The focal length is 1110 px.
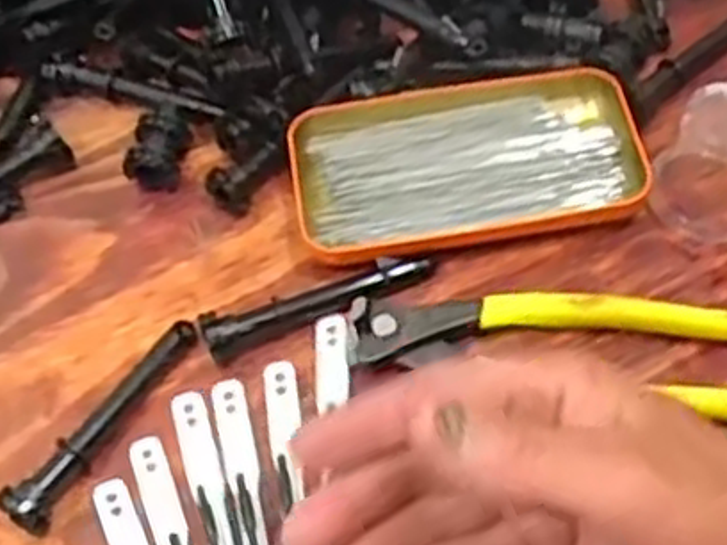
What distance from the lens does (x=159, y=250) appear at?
1.552 feet

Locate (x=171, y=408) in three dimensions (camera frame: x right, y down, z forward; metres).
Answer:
(-0.072, 0.052, 0.428)

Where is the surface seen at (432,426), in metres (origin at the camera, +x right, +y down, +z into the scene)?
(0.019, 0.042, 0.302)

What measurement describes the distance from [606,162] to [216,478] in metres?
0.206

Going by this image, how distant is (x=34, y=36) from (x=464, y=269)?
0.715 feet

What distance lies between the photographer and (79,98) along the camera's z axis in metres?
0.515

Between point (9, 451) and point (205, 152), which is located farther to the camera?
point (205, 152)

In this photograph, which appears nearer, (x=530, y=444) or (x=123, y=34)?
(x=530, y=444)

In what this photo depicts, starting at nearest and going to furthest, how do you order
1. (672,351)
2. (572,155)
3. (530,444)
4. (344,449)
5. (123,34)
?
(530,444) → (344,449) → (672,351) → (572,155) → (123,34)

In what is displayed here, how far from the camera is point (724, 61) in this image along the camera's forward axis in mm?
497

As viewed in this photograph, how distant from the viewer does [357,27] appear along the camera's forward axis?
0.514 m

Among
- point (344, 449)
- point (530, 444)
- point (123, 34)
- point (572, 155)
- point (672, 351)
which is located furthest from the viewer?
point (123, 34)

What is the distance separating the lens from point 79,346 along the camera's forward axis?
17.72 inches

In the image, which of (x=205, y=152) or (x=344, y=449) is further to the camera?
(x=205, y=152)

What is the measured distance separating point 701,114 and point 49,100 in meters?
0.289

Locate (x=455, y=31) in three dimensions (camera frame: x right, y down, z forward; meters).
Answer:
(0.040, -0.105, 0.483)

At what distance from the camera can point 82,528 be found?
405 mm

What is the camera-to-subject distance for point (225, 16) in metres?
0.513

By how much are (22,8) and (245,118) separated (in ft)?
0.395

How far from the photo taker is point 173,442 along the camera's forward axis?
0.419 meters

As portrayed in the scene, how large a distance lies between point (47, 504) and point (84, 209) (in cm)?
13.5

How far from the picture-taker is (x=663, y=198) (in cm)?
45.9
